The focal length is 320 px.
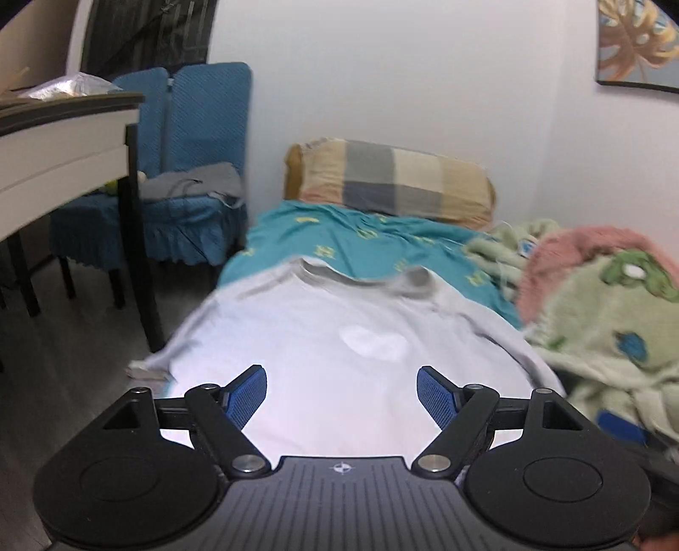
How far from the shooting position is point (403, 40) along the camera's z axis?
3.144ft

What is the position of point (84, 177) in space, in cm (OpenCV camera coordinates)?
(-51.4, -23.8, 43.9)

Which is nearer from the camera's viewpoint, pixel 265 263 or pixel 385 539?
pixel 385 539

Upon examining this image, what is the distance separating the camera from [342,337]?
44.9 centimetres

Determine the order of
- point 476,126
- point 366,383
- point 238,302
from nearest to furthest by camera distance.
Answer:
point 366,383
point 238,302
point 476,126

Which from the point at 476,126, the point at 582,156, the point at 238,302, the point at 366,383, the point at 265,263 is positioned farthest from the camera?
the point at 476,126

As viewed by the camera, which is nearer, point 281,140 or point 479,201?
point 479,201

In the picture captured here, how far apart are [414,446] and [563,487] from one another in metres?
0.305

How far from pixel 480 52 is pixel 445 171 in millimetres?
630

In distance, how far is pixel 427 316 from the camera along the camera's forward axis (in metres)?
0.512

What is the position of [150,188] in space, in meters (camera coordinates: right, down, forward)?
(-0.673, -0.380, 0.916)

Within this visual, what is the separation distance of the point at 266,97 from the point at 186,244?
701 mm

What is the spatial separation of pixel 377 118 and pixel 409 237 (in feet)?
2.147

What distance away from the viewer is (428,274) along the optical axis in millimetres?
539

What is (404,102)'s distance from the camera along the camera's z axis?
1.109 meters

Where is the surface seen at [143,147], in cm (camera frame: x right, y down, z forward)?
(-85.2, -64.2, 104.8)

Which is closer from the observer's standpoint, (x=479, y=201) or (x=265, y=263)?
(x=265, y=263)

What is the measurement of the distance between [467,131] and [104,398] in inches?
65.61

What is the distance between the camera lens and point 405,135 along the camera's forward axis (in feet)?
3.877

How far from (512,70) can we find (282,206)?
1178 mm

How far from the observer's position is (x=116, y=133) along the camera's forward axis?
0.494 m

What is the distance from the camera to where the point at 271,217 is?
91.1 centimetres

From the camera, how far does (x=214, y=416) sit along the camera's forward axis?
0.259ft
